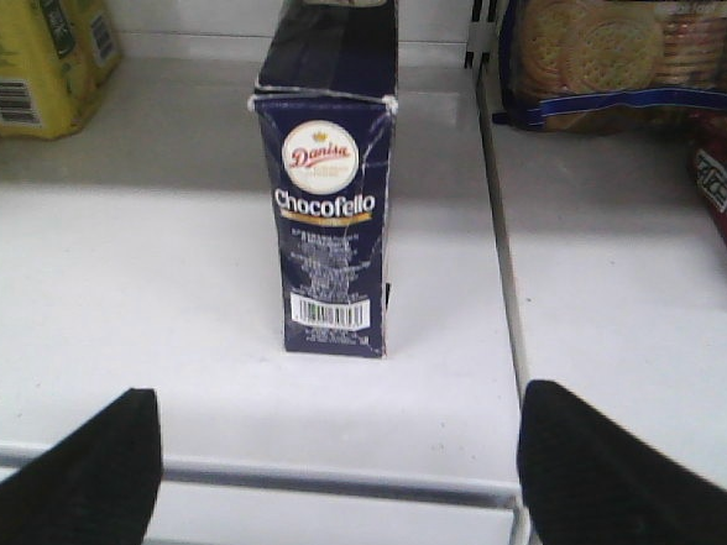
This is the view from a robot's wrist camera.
Please report the up or down distance, in the wrist camera image, between the gripper's pointing line and the biscuit packet at (24, 54).
(a) 2.4 in up
(b) 2.4 in down
-> a
If the hand keeps moving straight where it points, how far until the fingertips are level with the carton at (323, 99)?
(a) 3.2 in
(b) 1.5 in
-> a
if the hand moves 20 in straight ahead, does it still fall short of the biscuit packet at (24, 54)
(a) No
(b) Yes
-> a
Is my end effector aligned on the carton at (323, 99) inside 1 in?
(a) Yes
(b) No
-> b
